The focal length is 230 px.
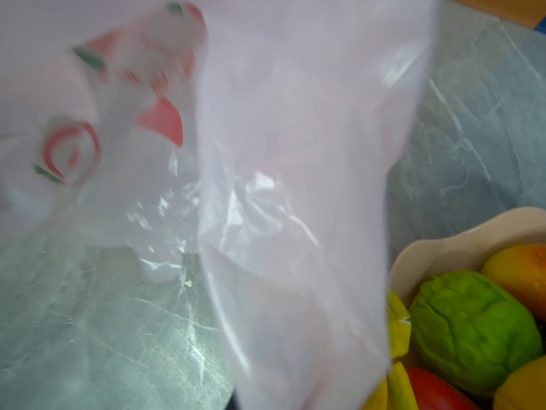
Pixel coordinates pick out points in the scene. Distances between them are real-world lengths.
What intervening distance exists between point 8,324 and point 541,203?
1.875 ft

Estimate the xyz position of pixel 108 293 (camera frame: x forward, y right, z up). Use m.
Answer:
(0.248, -0.175, -0.088)

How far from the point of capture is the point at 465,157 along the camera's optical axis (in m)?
0.257

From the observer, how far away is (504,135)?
0.261m

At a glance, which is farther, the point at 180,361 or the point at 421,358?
the point at 180,361

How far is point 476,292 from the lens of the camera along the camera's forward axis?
15.1cm

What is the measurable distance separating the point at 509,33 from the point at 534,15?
2.07 inches

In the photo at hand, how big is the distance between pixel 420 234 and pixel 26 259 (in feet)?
1.444

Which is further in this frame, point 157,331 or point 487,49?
point 487,49

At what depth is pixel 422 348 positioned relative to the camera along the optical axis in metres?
0.163

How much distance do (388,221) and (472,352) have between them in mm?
124

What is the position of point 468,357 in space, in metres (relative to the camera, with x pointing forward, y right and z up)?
(0.138, 0.116, -0.085)

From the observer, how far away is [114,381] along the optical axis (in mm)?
223

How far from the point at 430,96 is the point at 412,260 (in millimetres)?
222

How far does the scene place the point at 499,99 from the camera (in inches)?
10.83

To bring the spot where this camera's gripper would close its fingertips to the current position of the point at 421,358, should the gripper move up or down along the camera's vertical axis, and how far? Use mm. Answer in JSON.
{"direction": "down", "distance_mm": 54}

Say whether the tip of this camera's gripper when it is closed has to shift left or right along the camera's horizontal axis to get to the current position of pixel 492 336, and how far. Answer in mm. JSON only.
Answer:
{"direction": "right", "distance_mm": 128}

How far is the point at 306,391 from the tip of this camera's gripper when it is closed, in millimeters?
50

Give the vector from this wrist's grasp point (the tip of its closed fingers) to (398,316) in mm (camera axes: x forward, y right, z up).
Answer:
(37, 73, -12)

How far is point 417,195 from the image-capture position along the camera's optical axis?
0.817 ft

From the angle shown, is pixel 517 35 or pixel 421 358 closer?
pixel 421 358

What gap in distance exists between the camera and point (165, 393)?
21.6cm

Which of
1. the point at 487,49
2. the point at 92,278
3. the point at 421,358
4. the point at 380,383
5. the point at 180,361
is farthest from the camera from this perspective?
the point at 487,49

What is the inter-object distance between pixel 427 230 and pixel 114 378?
0.337 metres

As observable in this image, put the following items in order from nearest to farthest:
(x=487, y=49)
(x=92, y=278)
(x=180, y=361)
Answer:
(x=180, y=361) → (x=92, y=278) → (x=487, y=49)

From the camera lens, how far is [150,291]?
0.801 feet

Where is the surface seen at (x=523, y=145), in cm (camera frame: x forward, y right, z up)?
(25.6, 28.1, 6.3)
